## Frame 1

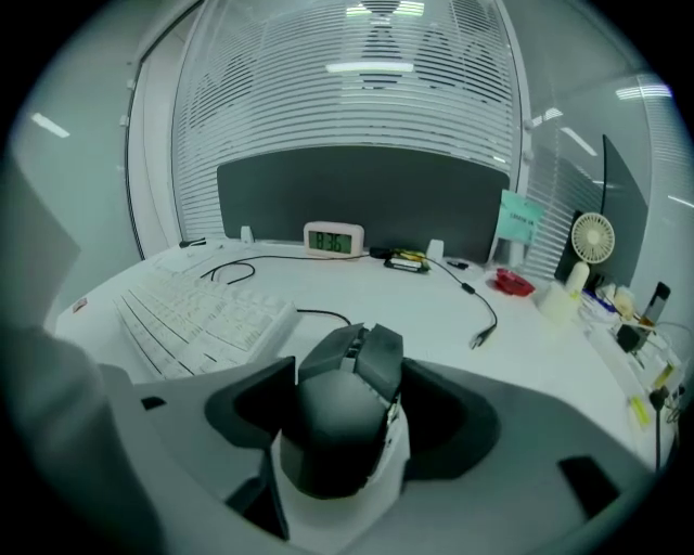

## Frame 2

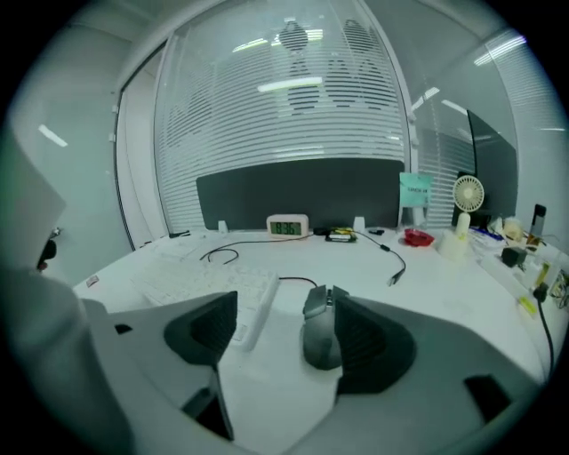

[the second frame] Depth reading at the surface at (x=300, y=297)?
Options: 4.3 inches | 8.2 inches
8.2 inches
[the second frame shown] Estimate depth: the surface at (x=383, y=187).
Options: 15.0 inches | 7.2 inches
15.0 inches
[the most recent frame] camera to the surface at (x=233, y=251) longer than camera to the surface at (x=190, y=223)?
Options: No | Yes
No
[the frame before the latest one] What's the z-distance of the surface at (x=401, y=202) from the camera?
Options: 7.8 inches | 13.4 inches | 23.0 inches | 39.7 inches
13.4 inches
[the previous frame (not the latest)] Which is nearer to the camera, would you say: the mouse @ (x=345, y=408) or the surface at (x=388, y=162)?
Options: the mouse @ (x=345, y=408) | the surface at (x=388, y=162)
the mouse @ (x=345, y=408)
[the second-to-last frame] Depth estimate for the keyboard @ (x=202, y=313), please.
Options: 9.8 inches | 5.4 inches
5.4 inches
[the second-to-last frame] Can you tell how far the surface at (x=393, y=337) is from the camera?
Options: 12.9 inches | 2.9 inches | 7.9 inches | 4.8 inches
4.8 inches
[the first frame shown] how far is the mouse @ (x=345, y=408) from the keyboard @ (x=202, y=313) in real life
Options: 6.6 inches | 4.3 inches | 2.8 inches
6.6 inches
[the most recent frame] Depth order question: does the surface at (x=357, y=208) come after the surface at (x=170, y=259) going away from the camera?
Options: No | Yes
Yes
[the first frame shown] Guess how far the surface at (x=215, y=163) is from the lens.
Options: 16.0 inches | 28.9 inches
16.0 inches
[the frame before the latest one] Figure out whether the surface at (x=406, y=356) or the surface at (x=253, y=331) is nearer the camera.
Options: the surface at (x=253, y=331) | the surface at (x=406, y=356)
the surface at (x=253, y=331)
